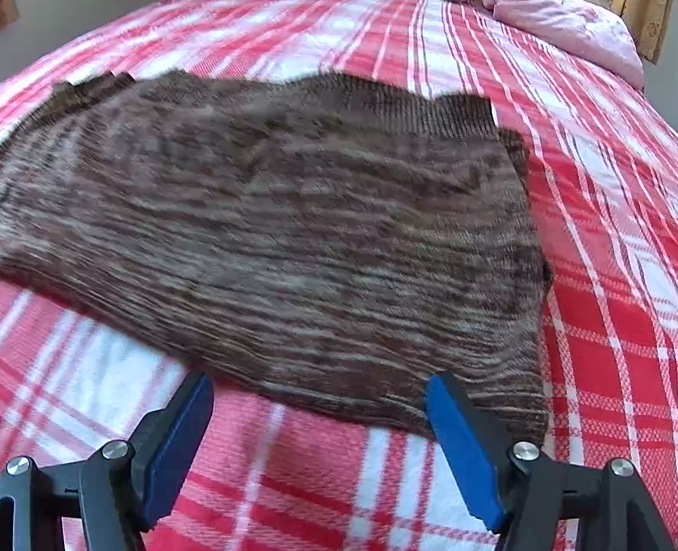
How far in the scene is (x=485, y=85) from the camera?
0.39 meters

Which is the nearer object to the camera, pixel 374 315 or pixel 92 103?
pixel 374 315

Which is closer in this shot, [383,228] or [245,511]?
[245,511]

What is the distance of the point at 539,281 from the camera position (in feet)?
0.55

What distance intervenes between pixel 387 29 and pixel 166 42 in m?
0.36

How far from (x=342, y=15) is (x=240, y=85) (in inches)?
17.90

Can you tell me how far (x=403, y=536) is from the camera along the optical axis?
0.336 ft

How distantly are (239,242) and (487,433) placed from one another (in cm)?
14.5

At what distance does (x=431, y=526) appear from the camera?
105 millimetres

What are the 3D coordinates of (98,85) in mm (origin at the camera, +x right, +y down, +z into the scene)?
(-240, -195, 271)

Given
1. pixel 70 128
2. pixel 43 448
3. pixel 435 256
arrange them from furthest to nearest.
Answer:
pixel 70 128 > pixel 435 256 > pixel 43 448

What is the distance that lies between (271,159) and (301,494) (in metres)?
0.18

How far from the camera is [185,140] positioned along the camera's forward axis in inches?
8.36

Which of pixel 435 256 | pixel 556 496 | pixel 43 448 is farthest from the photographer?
pixel 435 256

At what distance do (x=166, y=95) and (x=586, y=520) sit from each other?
0.36 meters

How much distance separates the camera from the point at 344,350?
0.15 meters

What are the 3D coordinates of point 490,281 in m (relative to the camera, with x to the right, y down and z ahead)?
(0.077, 0.003, 0.174)

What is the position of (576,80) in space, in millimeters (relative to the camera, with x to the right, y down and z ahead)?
(486, -392, 540)

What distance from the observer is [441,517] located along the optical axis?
10.7 centimetres

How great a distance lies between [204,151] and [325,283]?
0.12 m

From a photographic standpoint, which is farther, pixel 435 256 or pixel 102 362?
pixel 435 256

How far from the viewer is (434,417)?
0.11m

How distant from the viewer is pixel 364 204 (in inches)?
7.72
